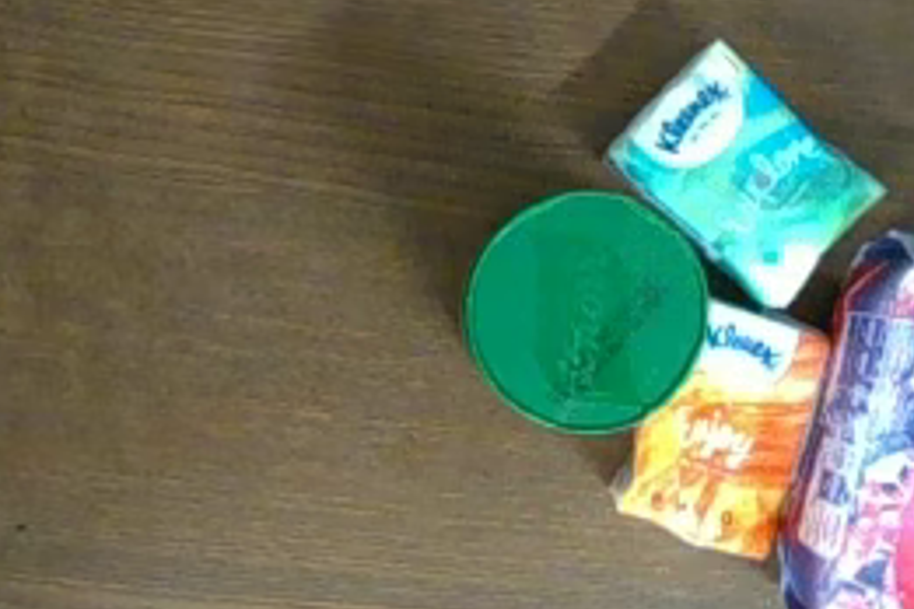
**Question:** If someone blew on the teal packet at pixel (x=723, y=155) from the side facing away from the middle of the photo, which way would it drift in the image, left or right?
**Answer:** left

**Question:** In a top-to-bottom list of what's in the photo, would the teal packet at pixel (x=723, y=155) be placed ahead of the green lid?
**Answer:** yes

